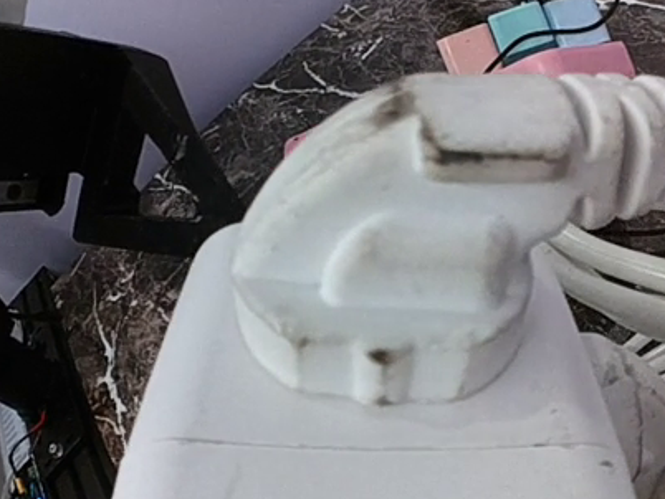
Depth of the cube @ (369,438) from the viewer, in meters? about 0.054 m
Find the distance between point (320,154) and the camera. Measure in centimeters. about 5.3 cm
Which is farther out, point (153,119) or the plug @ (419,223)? point (153,119)
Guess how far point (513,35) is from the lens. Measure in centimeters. about 37.5 cm
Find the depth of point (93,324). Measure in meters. about 0.545 m
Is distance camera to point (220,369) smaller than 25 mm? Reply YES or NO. NO
